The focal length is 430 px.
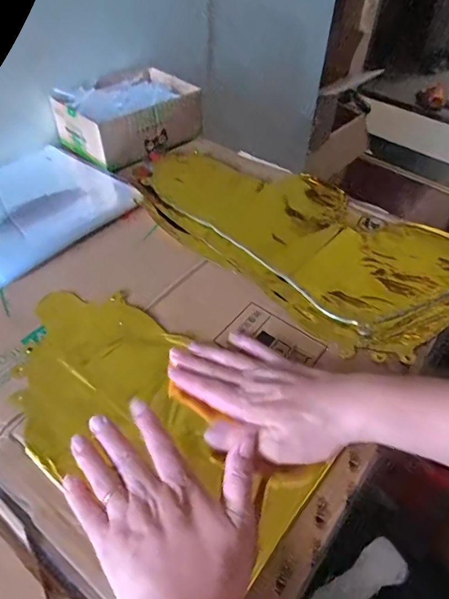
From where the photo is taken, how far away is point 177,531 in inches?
10.68

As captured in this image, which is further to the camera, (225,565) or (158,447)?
(158,447)

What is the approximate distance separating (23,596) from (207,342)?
230mm

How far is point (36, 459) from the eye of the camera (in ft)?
1.081

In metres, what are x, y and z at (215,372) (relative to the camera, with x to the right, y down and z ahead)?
(-0.007, 0.061, 0.363)

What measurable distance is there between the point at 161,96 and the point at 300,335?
0.429 m

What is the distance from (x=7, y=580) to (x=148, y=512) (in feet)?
0.326

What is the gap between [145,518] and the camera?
0.280m

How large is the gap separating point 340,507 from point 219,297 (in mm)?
221

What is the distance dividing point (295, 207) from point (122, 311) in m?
0.303

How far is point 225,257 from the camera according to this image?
482 millimetres

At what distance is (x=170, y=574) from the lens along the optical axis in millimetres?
252

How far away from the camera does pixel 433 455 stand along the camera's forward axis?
31.1cm

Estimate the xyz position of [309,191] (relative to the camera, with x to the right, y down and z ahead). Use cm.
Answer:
(11.9, -15.2, 60.5)

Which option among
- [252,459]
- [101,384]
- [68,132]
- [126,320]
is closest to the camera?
[252,459]

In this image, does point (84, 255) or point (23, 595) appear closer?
point (23, 595)

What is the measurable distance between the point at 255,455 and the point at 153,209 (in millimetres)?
327

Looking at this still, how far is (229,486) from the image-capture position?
0.957ft

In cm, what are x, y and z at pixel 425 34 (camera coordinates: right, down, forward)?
(19.3, -25.4, 41.5)

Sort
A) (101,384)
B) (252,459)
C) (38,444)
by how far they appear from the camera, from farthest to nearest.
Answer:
1. (101,384)
2. (38,444)
3. (252,459)

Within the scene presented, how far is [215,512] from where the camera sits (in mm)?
280

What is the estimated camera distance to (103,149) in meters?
0.583

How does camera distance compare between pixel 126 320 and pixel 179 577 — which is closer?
pixel 179 577
